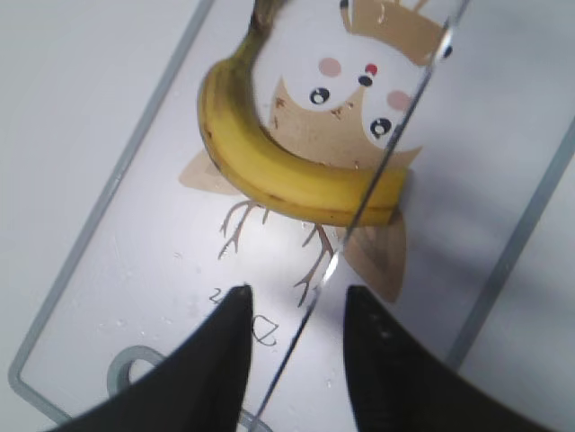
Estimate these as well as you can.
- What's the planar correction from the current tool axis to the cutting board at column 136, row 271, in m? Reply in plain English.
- Go 0.095 m to the left and 0.059 m down.
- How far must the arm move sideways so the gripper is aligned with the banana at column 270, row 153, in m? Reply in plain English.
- Best guess: 0.013 m to the left.
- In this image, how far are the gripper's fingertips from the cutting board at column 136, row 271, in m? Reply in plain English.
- 0.173 m away.
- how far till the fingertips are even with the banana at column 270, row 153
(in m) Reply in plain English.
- Approximately 0.124 m.
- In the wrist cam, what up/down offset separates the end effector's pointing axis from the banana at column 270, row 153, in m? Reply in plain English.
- 0.016 m up relative to the gripper axis.
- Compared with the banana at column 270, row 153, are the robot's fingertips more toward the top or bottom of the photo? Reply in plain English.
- The robot's fingertips are closer to the bottom edge than the banana at column 270, row 153.
